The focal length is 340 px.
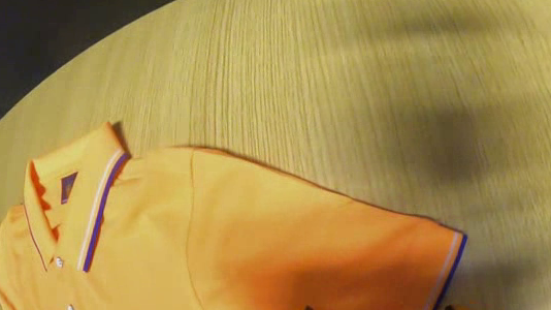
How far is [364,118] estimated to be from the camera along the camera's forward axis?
0.609ft

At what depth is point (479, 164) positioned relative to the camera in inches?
5.89

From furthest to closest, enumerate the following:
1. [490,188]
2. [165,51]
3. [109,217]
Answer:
1. [165,51]
2. [109,217]
3. [490,188]

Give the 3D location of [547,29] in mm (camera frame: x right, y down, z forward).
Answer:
(181, -108, 158)

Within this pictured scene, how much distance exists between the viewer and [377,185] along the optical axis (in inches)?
6.64

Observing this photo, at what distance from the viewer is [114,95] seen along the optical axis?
0.972ft

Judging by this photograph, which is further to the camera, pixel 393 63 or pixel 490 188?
pixel 393 63

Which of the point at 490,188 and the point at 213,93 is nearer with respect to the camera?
the point at 490,188

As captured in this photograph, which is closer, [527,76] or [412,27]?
[527,76]

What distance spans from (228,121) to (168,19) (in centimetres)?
18.4

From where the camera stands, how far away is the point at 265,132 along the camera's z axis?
20.9cm

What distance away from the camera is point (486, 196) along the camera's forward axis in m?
0.142

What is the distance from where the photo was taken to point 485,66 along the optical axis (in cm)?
16.7

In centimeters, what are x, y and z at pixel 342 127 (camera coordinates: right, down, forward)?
(3.8, -1.8, 18.9)

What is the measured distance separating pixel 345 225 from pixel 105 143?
21.6 centimetres

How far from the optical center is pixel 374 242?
0.523 ft

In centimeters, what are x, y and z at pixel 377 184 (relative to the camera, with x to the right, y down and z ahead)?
(5.4, 1.8, 16.9)

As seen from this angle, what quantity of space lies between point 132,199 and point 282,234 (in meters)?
0.128

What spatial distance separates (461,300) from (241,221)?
133 millimetres

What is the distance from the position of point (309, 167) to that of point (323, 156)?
11 mm

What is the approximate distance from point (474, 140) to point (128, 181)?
0.804 ft

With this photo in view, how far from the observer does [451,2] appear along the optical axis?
194 millimetres

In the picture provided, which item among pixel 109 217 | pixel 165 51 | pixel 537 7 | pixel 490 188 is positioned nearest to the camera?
pixel 490 188
